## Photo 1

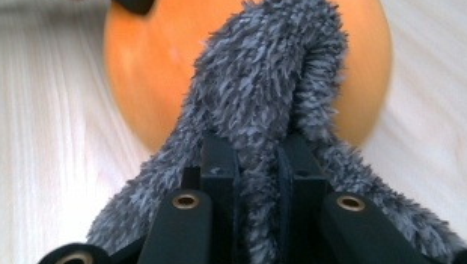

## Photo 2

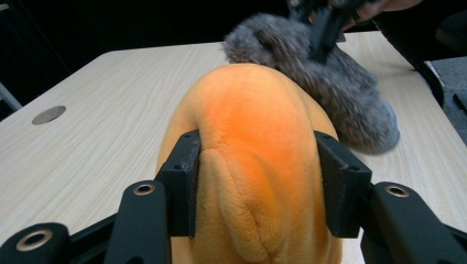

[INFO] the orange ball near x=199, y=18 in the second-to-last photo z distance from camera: 118 mm
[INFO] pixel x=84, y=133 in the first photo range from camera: 192 mm
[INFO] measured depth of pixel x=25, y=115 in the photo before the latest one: 202 mm
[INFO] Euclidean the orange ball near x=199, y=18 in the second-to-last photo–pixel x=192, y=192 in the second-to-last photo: 73 mm
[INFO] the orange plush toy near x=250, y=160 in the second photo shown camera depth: 80 mm
